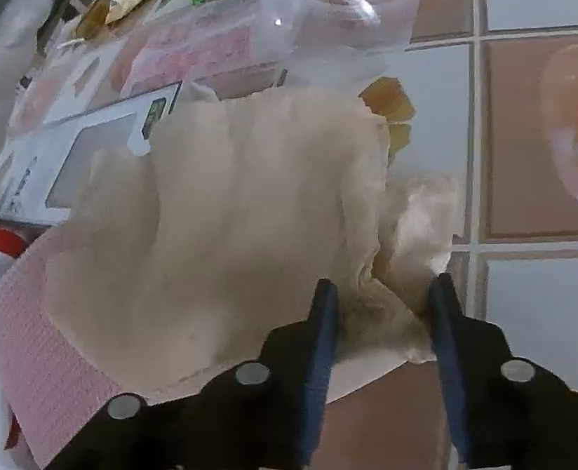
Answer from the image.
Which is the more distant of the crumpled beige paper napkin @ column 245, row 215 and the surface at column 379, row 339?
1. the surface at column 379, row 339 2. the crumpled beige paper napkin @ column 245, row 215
2. the crumpled beige paper napkin @ column 245, row 215
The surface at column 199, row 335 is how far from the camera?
5 inches.
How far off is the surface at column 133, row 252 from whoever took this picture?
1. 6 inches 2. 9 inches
1. 6 inches
